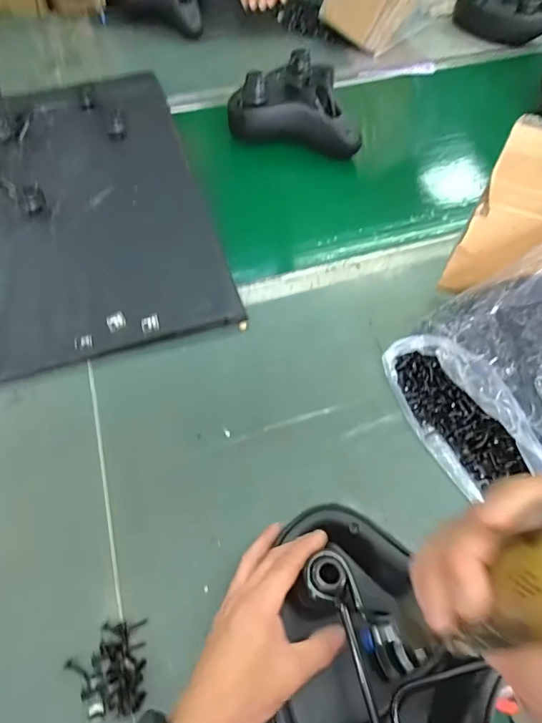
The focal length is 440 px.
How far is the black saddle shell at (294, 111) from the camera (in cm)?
84.2
